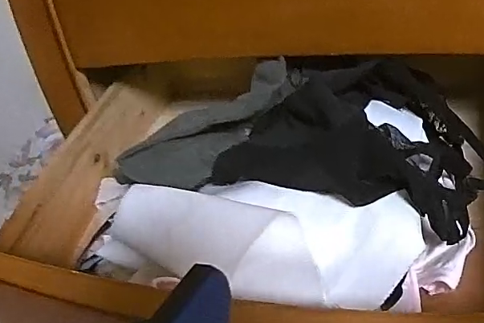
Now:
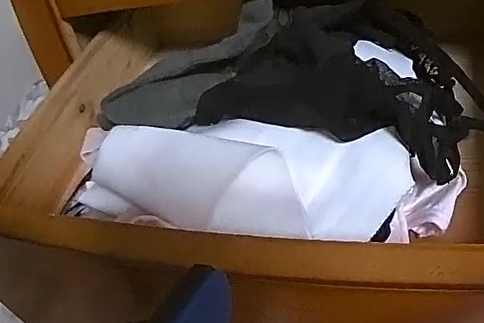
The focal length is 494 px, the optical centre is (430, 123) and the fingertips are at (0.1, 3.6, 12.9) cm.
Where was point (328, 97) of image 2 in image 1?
[341, 161]
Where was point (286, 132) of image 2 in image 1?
[302, 196]
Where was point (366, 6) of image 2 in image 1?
[378, 67]
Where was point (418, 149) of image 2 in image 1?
[428, 210]
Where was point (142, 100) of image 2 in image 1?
[159, 159]
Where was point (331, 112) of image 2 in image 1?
[345, 175]
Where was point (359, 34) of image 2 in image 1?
[371, 94]
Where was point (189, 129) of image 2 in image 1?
[205, 190]
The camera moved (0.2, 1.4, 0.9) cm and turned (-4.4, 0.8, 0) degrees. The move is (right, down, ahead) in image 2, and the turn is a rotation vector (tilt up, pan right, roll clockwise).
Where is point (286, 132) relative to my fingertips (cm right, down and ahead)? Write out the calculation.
Match in image 1: (302, 196)
Lens distortion: small
With the camera's turn undone = (302, 196) rotated by (4.4, -0.8, 0) degrees = (296, 158)
Disparity in y = 158 − 132 = 26 px
Pixels from centre = 158 − 123 = 35 px
Depth = (focal length × move down − pixels from centre × move ahead) / disparity = (494 × 1.4 − 35 × 0.9) / 26 = (691.6 − 31.5) / 26 = 660.1 / 26 = 25.4 cm
Right of the camera ≈ -7.6 cm
Down from the camera ≈ 0.5 cm
Offset = (right, down, depth) − fingertips = (-7.6, 0.5, 25.4) − (0.1, 3.6, 12.9) = (-7.7, -3.1, 12.5) cm
Would the fingertips close on that exact spot? no
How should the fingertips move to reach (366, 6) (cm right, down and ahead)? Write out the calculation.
Match in image 1: (378, 67)
Lens distortion: too large to triangulate
Depth ≈ 30.8 cm
Right of the camera ≈ -4.1 cm
Down from the camera ≈ -7.5 cm
Offset = (right, down, depth) − fingertips = (-4.1, -7.5, 30.8) − (0.1, 3.6, 12.9) = (-4.2, -11.1, 17.9) cm
Would the fingertips close on that exact spot? no
